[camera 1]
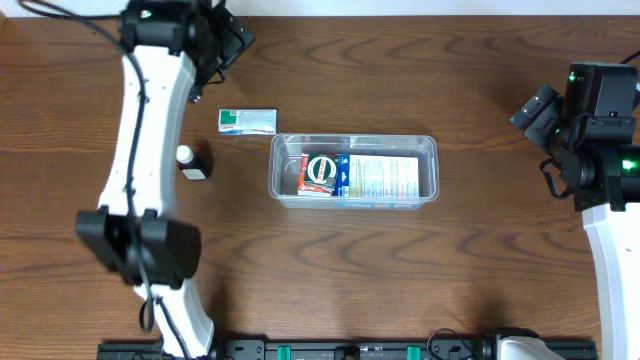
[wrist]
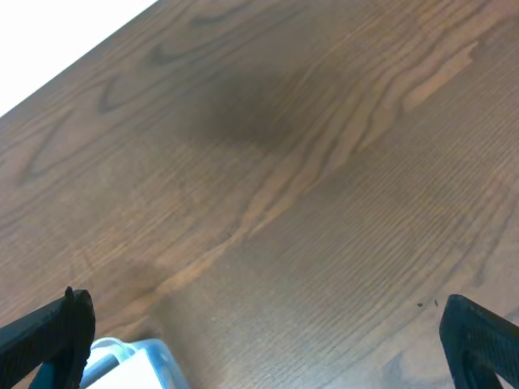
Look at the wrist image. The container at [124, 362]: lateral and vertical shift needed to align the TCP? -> You'd go 14.0 centimeters to the left and 22.1 centimeters down.
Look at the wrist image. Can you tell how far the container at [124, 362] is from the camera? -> It's roughly 34.0 centimeters from the lens.
